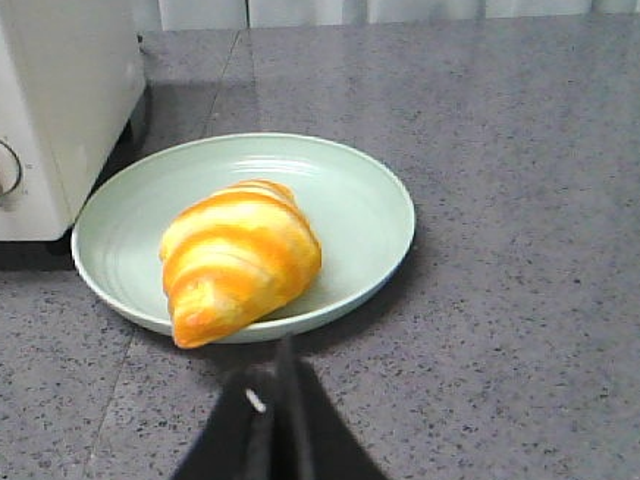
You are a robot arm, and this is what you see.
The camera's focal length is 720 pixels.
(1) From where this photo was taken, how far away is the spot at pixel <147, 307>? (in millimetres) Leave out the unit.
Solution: 383
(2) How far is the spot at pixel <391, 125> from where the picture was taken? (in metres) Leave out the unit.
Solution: 0.559
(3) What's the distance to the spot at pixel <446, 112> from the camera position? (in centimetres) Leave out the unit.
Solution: 57.4
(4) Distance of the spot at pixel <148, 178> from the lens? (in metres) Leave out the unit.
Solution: 0.464
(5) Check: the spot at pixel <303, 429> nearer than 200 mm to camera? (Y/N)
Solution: Y.
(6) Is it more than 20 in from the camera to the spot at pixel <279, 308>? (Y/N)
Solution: N.
